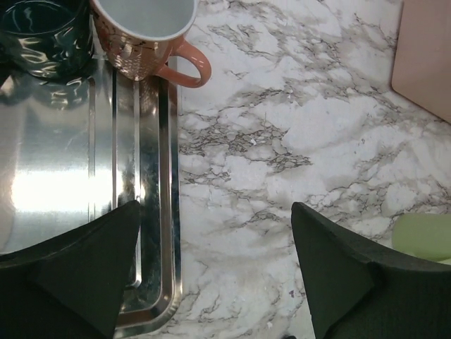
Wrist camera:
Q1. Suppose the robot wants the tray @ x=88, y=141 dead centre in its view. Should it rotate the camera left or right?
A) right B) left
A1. B)

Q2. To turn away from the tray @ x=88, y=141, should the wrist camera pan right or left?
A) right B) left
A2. A)

